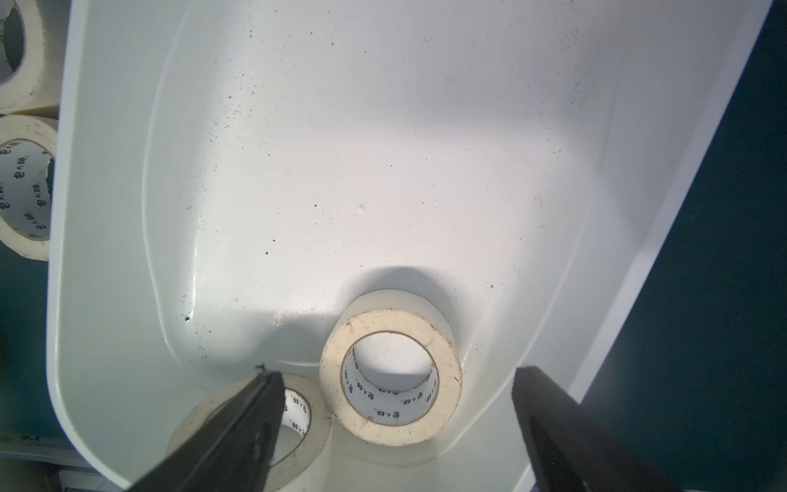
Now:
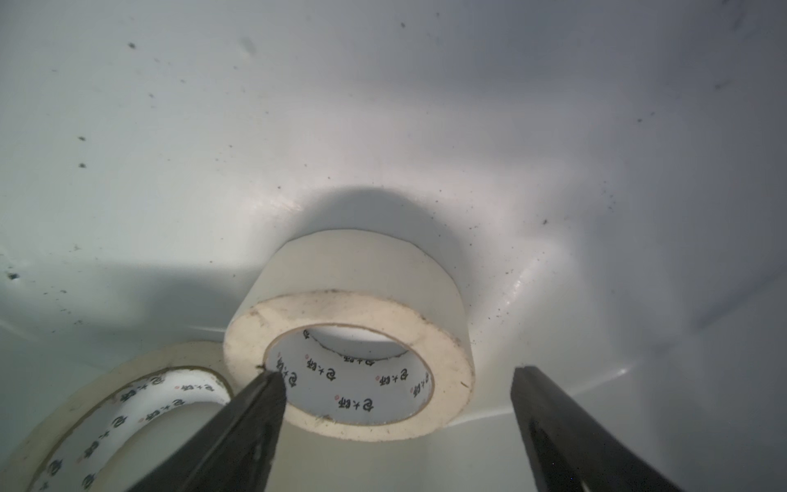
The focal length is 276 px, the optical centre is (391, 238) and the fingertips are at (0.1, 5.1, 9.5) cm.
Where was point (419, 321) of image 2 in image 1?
[430, 328]
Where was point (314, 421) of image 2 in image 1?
[361, 422]
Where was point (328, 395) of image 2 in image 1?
[370, 407]
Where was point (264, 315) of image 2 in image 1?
[353, 325]
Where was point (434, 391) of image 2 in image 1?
[439, 386]
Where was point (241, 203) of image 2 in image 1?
[339, 274]
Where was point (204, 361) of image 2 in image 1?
[289, 383]
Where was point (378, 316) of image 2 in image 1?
[410, 325]
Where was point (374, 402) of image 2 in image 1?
[400, 413]
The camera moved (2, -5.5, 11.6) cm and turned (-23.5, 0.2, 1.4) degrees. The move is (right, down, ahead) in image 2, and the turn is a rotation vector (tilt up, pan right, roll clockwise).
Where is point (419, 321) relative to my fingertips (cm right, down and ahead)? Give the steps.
Match in image 1: (430, 328)
Lens distortion: small
Corrected for the turn = (430, 328) rotated by (23.5, -0.2, -1.4) degrees = (428, 211)
Parallax in y = 211 - 321 = -110 px
Pixels from centre = 211 - 238 = -27 px
Depth = (focal length · move down - pixels from centre · move ahead) / parallax = (276 · (-5.5) - (-27) · 11.6) / (-110) = (-1518 - (-313.2)) / (-110) = -1204.8 / (-110) = 11.0 cm
Right of the camera ≈ 1.1 cm
Down from the camera ≈ 3.1 cm
From the fingertips = (right, down, depth) - fingertips = (1.1, 3.1, 11.0) - (0.1, 5.1, 9.5) = (1.0, -2.0, 1.5) cm
Between the fingers? no
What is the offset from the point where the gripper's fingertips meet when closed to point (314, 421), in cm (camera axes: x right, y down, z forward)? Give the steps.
Match in image 1: (361, 422)
Lens distortion: small
Corrected for the turn = (361, 422) rotated by (23.5, -0.2, -1.4) degrees = (367, 288)
Parallax in y = 288 - 421 = -133 px
Pixels from centre = 288 - 238 = 50 px
Depth = (focal length · move down - pixels from centre · move ahead) / parallax = (276 · (-5.5) - 50 · 11.6) / (-133) = (-1518 - 580) / (-133) = -2098 / (-133) = 15.8 cm
Right of the camera ≈ -4.4 cm
Down from the camera ≈ 9.8 cm
From the fingertips = (right, down, depth) - fingertips = (-4.4, 9.8, 15.8) - (0.1, 5.1, 9.5) = (-4.5, 4.7, 6.3) cm
Between the fingers? no
